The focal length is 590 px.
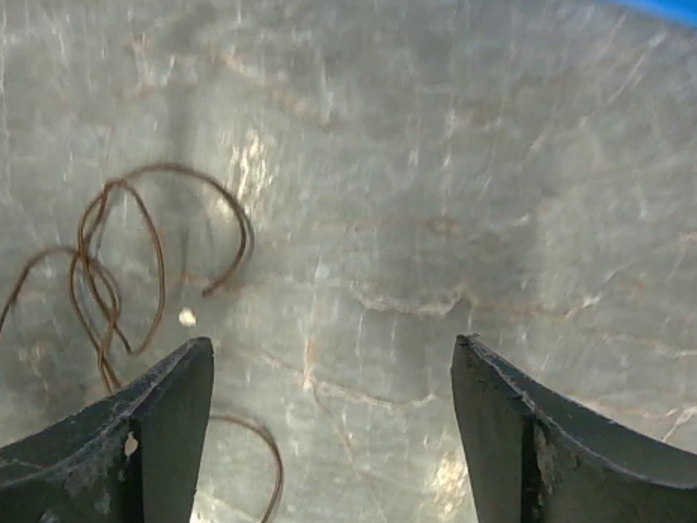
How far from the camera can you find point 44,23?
23.4 cm

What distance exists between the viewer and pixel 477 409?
4.87 inches

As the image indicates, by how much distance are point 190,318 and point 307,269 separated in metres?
0.055

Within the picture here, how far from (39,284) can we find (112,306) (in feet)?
0.116

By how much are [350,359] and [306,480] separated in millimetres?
57

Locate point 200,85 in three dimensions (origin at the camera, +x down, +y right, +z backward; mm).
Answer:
(-67, -57, -226)

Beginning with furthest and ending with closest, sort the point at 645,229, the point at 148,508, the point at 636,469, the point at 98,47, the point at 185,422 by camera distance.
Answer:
the point at 98,47 > the point at 645,229 > the point at 185,422 > the point at 148,508 > the point at 636,469

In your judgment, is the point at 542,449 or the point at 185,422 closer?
the point at 542,449

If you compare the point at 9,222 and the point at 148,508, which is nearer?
the point at 148,508

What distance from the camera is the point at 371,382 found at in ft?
0.760

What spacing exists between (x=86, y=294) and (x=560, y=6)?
0.702 ft

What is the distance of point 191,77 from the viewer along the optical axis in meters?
0.226

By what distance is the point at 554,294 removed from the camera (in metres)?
0.215

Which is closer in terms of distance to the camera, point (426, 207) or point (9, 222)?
point (426, 207)

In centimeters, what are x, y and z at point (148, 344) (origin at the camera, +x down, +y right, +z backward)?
(3.5, -8.5, -24.7)

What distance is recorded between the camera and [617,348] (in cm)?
21.3

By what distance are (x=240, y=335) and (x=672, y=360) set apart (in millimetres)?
163

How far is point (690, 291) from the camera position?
0.677ft

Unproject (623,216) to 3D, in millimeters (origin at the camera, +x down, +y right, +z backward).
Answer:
(-16, 96, -207)

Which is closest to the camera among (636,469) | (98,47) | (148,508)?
(636,469)

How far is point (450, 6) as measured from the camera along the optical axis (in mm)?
207

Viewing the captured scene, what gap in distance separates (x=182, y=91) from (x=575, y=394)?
0.188 metres

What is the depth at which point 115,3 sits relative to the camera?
227mm
